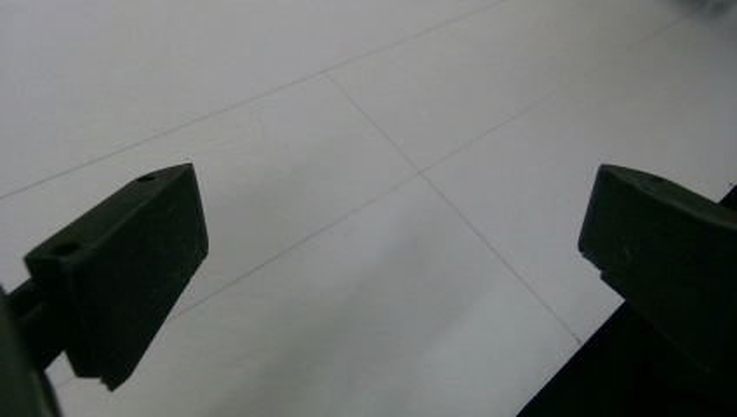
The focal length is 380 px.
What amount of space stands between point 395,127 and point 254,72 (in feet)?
0.302

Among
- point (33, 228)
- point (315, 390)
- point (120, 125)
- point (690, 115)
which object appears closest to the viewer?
point (315, 390)

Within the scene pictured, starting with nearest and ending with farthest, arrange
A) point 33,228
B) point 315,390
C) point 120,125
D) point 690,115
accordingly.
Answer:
1. point 315,390
2. point 33,228
3. point 120,125
4. point 690,115

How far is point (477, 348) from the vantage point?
15.6 centimetres

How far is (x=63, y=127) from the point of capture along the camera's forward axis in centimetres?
19.1

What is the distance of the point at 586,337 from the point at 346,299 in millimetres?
106

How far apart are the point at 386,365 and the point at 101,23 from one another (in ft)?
0.866

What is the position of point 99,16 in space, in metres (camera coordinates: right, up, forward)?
(-0.171, 0.122, 0.238)

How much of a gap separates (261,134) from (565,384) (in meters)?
0.184

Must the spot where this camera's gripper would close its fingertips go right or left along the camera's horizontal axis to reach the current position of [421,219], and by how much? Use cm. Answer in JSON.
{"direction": "right", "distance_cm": 2.1}

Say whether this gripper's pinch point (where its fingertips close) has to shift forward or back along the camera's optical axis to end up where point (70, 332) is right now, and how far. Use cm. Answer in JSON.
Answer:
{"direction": "back", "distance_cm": 5.2}

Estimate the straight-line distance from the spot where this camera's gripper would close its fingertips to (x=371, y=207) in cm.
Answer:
7.8

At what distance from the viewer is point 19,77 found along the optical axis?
20.5 centimetres

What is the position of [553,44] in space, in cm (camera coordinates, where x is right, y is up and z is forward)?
(13.5, 12.0, 27.4)

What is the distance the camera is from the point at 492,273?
0.573ft

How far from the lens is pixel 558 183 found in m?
0.207

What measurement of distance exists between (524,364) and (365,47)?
0.677ft

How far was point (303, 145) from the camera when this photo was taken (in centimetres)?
20.2

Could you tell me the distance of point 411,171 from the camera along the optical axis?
0.658 ft

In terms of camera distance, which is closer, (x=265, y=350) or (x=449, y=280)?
(x=265, y=350)

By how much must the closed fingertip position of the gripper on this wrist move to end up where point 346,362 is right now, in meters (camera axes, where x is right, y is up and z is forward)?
(-0.013, -0.065, 0.040)

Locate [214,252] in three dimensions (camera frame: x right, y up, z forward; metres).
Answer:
(-0.067, -0.019, 0.165)

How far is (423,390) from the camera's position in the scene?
0.478 feet

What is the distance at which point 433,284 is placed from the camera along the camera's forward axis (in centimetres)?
16.9

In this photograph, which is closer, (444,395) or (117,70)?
(444,395)

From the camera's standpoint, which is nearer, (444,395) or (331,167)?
(444,395)

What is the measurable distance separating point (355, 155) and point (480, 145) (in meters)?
0.073
